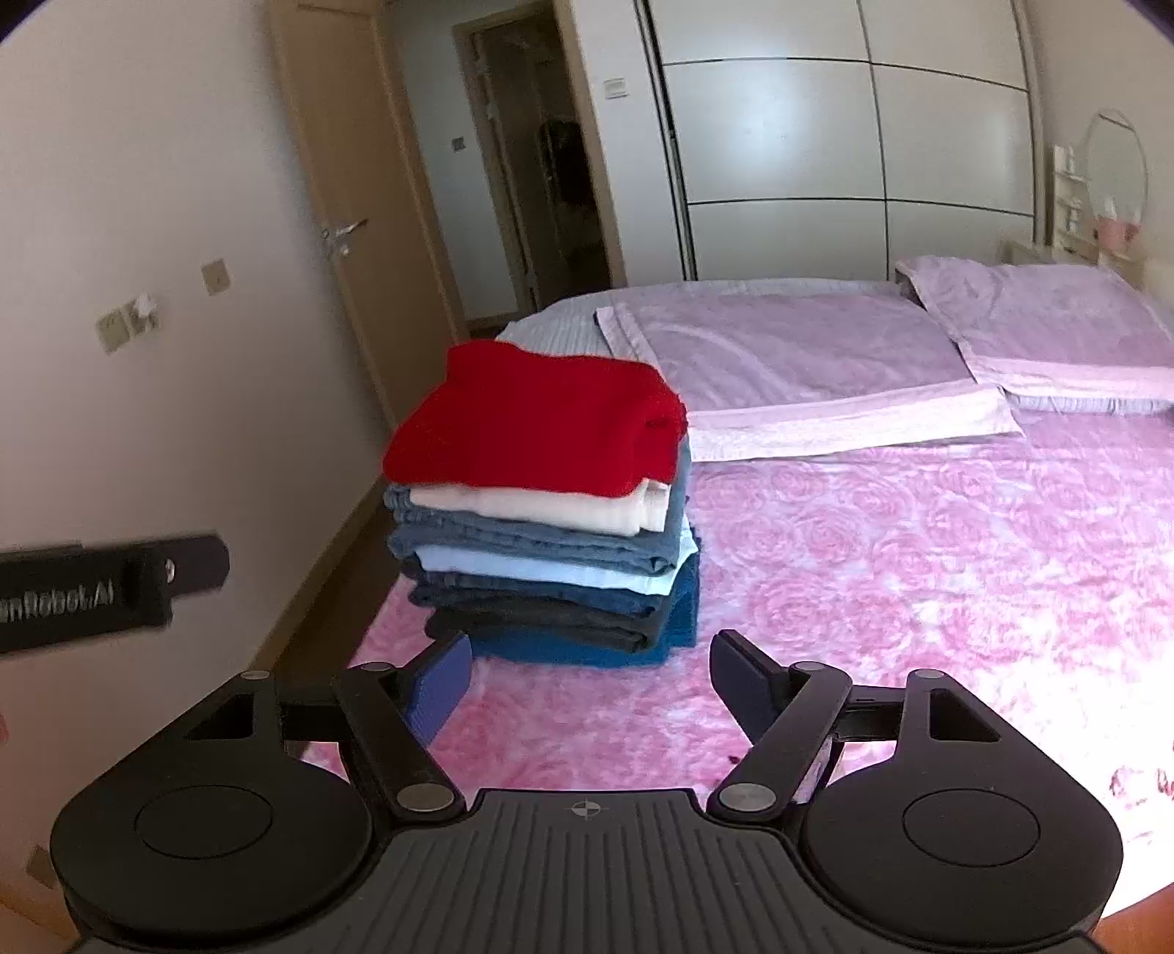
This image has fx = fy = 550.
What's the end-to-end length of the chunky ribbed red sweater, in centimetres? -> 26.7 cm.
Which of these is closer to the viewer: the chunky ribbed red sweater or the pink rose-patterned blanket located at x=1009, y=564? -> The chunky ribbed red sweater.
